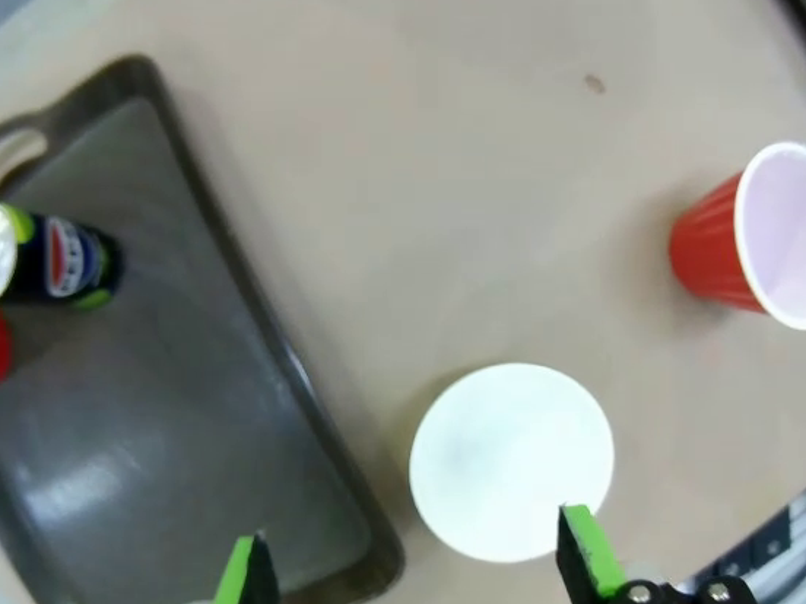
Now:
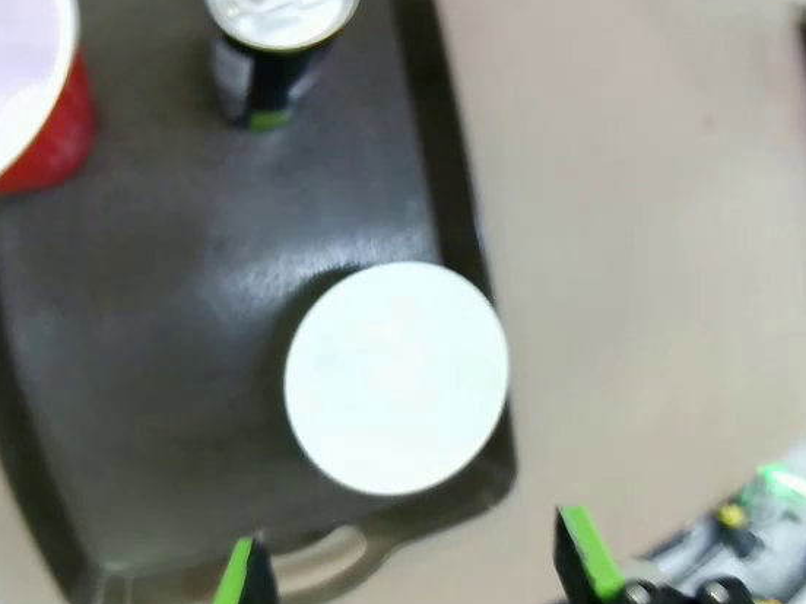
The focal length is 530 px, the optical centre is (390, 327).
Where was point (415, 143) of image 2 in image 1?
[222, 266]
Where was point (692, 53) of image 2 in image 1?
[549, 5]
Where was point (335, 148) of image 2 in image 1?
[159, 296]
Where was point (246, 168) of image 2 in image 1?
[104, 335]
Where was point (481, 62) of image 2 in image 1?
[269, 155]
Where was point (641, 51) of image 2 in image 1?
[468, 42]
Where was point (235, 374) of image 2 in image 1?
[144, 493]
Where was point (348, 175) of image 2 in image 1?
[175, 316]
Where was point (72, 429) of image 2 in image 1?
[59, 544]
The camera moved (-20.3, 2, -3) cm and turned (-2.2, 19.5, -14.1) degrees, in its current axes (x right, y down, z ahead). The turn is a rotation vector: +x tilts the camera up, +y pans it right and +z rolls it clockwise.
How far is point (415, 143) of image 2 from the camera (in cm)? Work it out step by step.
In image 1: (222, 266)
Lens distortion: small
Corrected for the turn = (222, 266) rotated by (2.2, -19.5, 14.1) degrees = (18, 160)
Shift in x = 18 - 415 = -397 px
Pixels from centre = 18 - 390 = -372 px
Depth = (focal length * move right - pixels from centre * move ahead) / shift = (530 * (-20.3) - (-372) * (-3)) / (-397) = (-10759 - 1116) / (-397) = -11875 / (-397) = 29.9 cm
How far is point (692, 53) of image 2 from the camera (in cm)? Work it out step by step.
In image 1: (549, 5)
Lens distortion: too large to triangulate
Estimated depth: about 35.6 cm
